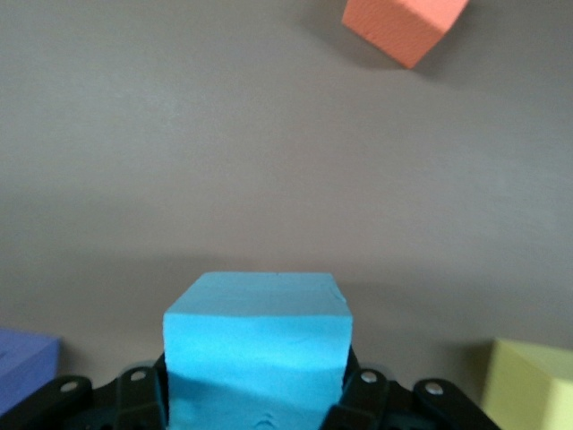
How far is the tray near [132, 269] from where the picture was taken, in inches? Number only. Can't see any tray.
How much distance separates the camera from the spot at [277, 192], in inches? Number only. 9.9
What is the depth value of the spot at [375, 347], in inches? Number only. 10.3
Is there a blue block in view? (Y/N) Y.
